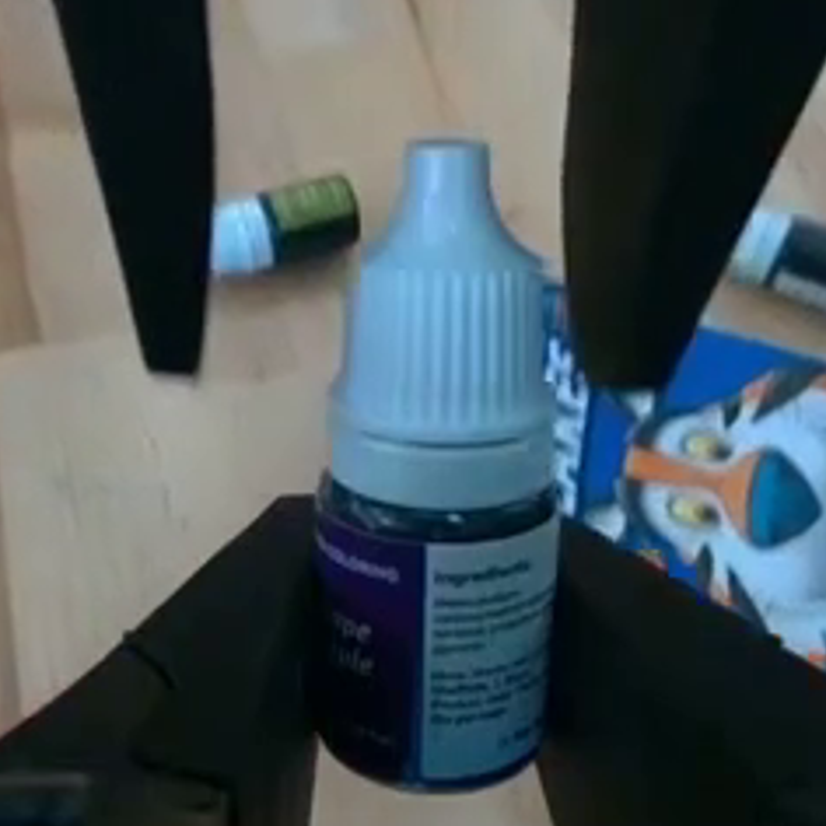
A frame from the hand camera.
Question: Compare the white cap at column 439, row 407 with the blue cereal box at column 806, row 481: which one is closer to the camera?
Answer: The white cap

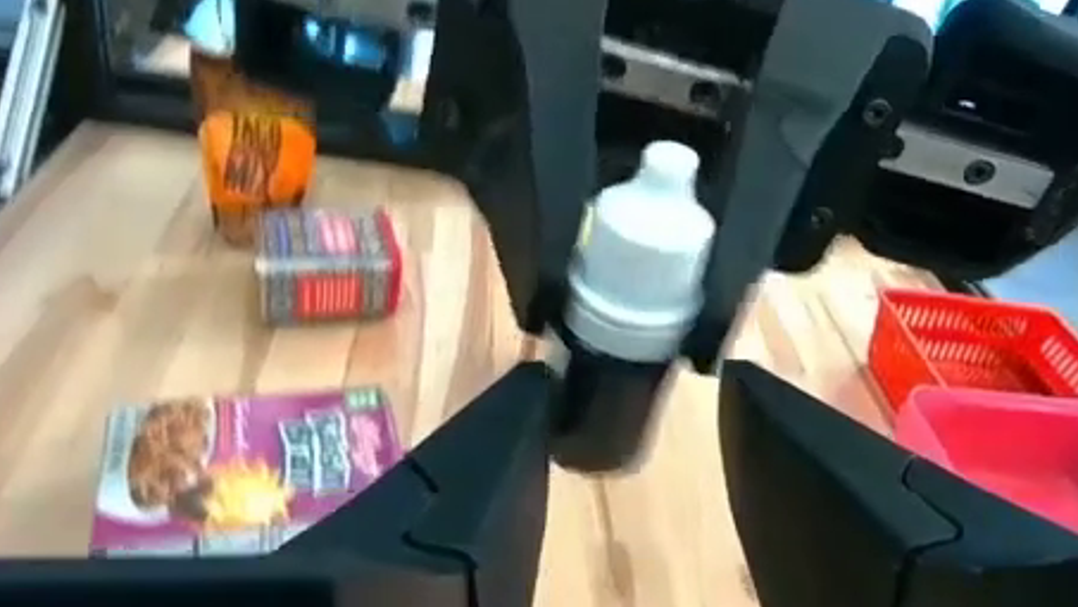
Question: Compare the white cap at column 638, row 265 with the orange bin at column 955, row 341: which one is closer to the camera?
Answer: The white cap

